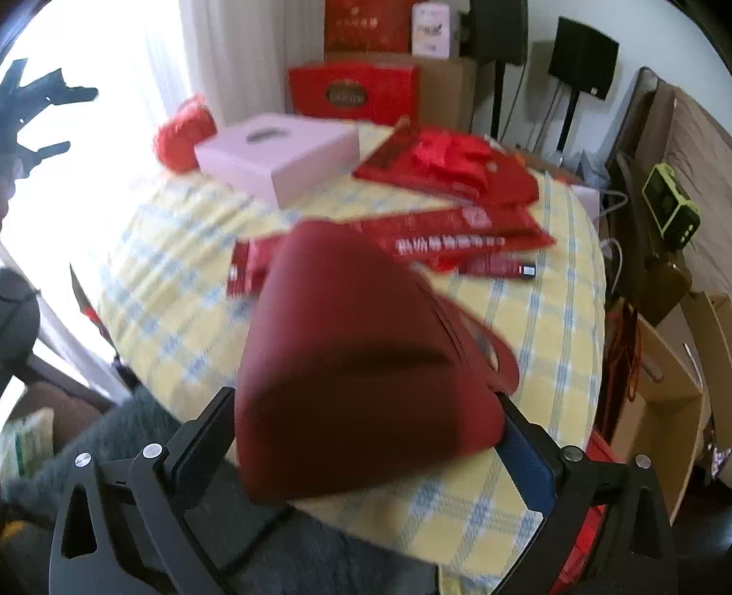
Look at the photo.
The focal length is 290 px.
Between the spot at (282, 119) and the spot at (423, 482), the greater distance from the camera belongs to the spot at (282, 119).
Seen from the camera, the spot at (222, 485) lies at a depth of 15.7 cm.
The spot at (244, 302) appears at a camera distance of 17.4 cm.
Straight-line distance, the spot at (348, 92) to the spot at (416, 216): 54.5 cm.
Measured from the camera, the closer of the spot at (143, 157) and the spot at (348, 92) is the spot at (143, 157).
